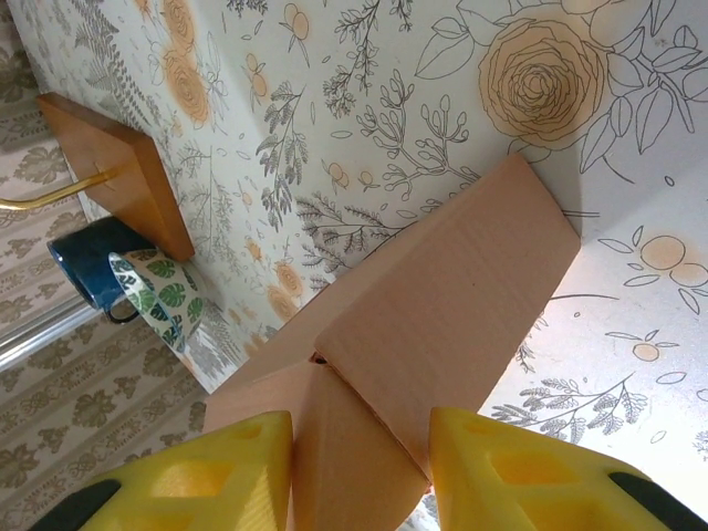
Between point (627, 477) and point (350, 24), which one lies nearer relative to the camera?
point (627, 477)

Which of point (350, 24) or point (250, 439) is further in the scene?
point (350, 24)

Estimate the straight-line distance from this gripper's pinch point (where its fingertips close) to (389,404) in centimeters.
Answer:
0.8

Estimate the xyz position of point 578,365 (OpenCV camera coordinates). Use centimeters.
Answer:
(9.2, 4.2, 17.9)

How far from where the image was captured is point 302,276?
299 millimetres

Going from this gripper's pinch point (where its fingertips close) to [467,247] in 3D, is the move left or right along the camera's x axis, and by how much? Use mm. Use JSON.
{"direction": "right", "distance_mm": 30}

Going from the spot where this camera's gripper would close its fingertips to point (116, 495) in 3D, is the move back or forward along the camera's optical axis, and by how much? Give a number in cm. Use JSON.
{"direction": "back", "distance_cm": 3.3}

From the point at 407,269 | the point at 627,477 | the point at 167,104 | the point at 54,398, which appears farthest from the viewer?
the point at 54,398

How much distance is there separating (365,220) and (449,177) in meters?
0.060

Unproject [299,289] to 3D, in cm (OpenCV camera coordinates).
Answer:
(-4.2, 1.7, 31.2)

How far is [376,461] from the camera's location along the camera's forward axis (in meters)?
0.093

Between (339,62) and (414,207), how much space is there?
2.71 inches

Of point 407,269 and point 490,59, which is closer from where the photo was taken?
point 407,269

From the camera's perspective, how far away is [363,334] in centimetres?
9.8

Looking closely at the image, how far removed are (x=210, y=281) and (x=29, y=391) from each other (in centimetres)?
58.2

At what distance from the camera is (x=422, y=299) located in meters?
0.111

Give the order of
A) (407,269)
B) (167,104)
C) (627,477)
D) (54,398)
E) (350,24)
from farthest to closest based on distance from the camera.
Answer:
(54,398) > (167,104) > (350,24) > (407,269) > (627,477)

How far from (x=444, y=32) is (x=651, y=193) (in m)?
0.082

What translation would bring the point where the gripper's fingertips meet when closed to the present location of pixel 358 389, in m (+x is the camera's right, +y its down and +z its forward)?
(-0.001, -0.009, 0.000)

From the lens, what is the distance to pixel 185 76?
26.3 cm

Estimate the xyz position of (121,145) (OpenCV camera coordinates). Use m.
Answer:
(-0.192, -0.097, 0.348)

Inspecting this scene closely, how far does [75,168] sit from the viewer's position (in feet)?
1.578

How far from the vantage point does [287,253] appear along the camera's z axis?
0.297 metres

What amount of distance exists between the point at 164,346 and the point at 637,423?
0.862 metres

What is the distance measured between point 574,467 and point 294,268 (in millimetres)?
250

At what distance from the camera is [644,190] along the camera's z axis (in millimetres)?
127

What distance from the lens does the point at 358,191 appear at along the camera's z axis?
213mm
